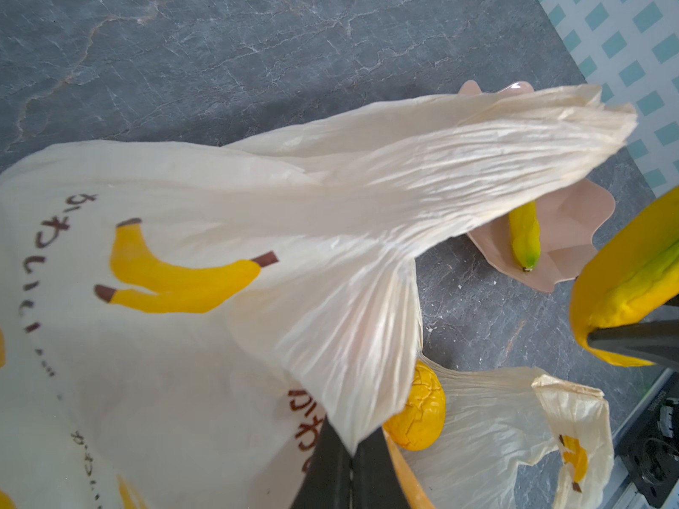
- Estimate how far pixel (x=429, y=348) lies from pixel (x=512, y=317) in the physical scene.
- My estimate is 123 mm.
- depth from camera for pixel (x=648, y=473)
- I'd say 331 mm.
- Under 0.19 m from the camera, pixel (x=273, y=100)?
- nope
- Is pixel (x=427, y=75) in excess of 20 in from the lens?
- nope
